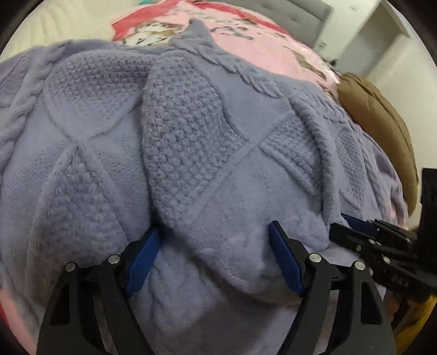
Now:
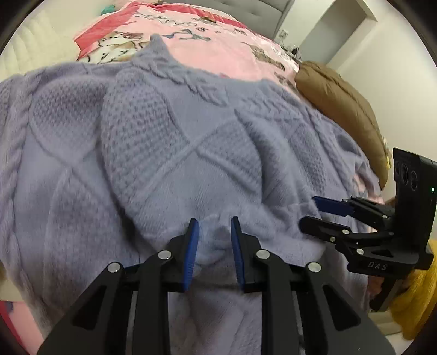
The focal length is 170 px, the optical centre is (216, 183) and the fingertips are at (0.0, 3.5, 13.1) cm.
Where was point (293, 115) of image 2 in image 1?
[338, 117]
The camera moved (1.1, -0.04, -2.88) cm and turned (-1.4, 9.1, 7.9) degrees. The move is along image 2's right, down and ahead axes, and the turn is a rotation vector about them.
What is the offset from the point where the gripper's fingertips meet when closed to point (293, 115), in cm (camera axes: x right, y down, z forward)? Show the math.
Match in image 1: (338, 117)
Lens distortion: large, but it has little effect on this depth
Without the rotation = (338, 117) rotated by (1.4, -9.1, -7.9) degrees = (293, 105)
Parallax in y = 105 − 115 = -10 px
Pixels from centre = 105 − 183 = -78 px
Depth = (focal length × move down − pixels from centre × move ahead) ÷ parallax = (170 × (-0.04) − (-78) × (-2.88)) ÷ (-10) = (-6.8 − 224.64) ÷ (-10) = -231.44 ÷ (-10) = 23.1 cm
Right of the camera ≈ 12.0 cm
Down from the camera ≈ -10.7 cm
Offset = (right, down, depth) − fingertips = (12.0, -10.7, 23.1) − (0.0, 3.5, 13.1) = (12.0, -14.2, 10.0) cm
Between the fingers? no
